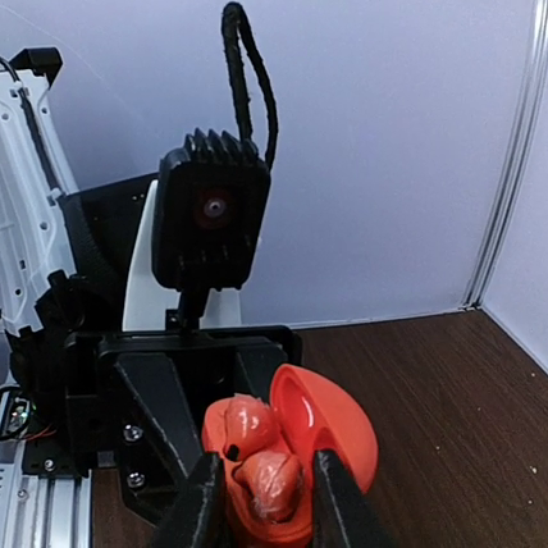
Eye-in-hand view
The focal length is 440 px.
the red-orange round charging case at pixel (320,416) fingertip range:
0.7 in
